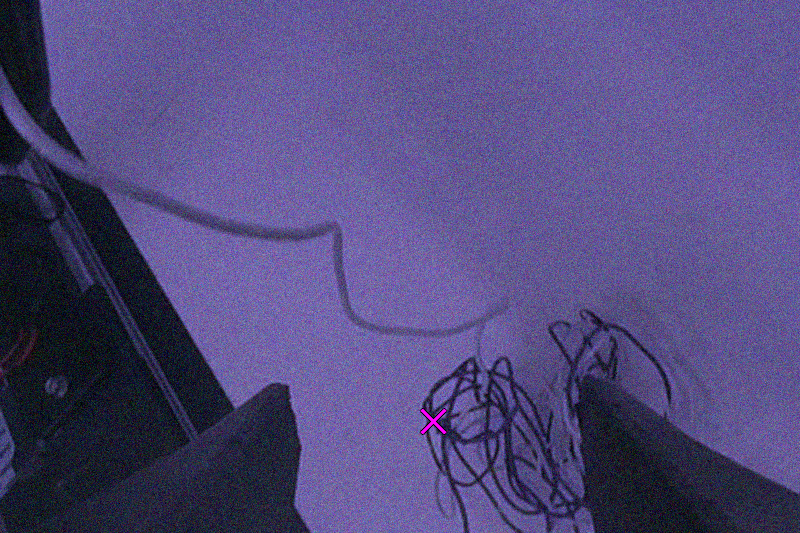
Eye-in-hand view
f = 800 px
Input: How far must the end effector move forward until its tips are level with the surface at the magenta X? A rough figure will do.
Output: 11 centimetres
